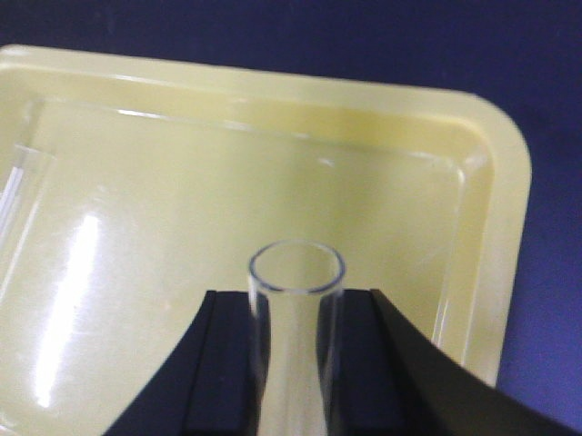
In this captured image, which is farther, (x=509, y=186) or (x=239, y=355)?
(x=509, y=186)

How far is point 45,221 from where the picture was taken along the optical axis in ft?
0.934

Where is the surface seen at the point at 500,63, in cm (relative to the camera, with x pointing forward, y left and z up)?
(22.4, -10.3, 7.0)

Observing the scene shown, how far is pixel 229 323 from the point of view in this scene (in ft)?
0.328

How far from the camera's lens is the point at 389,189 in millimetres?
227

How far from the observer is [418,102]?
7.87 inches

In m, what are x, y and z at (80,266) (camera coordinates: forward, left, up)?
(0.272, 0.127, -0.037)

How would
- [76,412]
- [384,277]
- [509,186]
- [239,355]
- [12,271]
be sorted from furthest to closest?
[12,271]
[76,412]
[384,277]
[509,186]
[239,355]

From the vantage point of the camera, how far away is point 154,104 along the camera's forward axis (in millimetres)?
269

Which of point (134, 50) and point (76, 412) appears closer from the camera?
point (76, 412)

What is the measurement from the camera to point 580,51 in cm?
21.5

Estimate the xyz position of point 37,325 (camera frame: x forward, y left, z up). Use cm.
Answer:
(27.4, 15.3, -7.3)

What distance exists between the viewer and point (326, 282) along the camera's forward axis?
10.4 centimetres

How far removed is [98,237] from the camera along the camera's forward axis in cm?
27.2

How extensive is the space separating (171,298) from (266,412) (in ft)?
0.564

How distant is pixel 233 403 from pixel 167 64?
0.204 m

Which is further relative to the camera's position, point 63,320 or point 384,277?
point 63,320

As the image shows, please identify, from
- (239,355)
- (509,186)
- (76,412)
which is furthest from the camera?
(76,412)

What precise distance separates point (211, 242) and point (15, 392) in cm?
15.3

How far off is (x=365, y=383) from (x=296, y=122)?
173mm

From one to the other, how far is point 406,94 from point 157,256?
161mm

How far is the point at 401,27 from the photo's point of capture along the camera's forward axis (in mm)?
241
